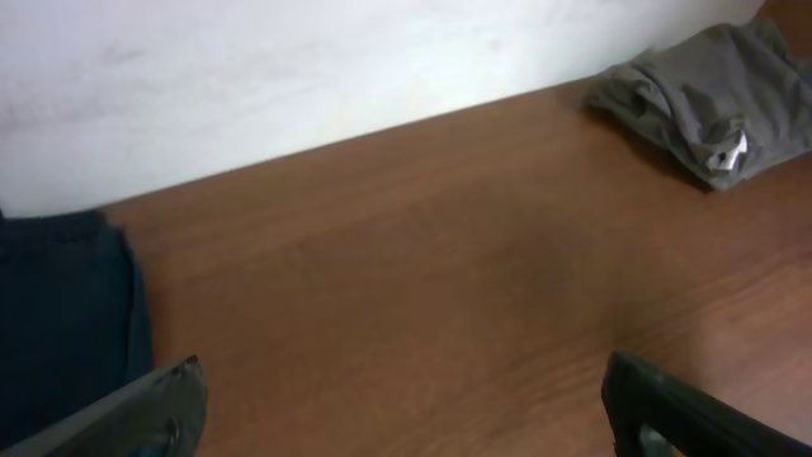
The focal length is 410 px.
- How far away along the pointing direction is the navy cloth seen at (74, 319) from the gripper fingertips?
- That'd be 212 mm.
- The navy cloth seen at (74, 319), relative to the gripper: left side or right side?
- From what I can see, left.
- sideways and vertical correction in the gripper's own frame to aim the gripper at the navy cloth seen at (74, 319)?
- It's 289 mm to the left and 154 mm down in the gripper's frame.
